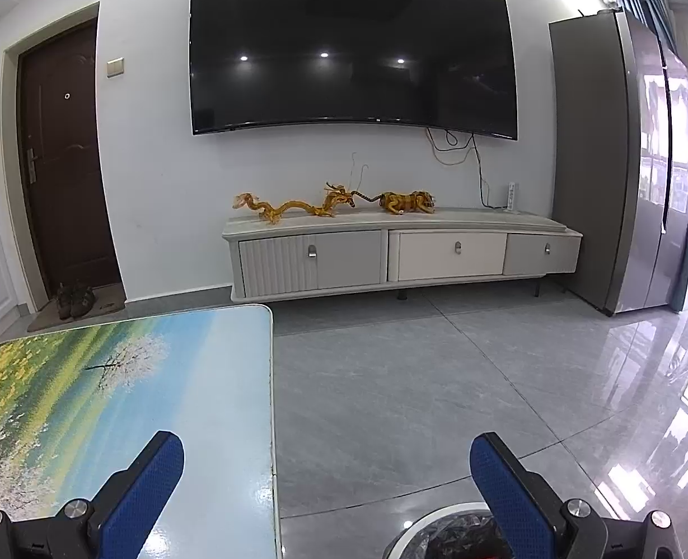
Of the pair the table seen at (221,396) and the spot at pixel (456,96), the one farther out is the spot at pixel (456,96).
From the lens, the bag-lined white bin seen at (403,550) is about 313 millimetres away.
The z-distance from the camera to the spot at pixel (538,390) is 978 millimetres.
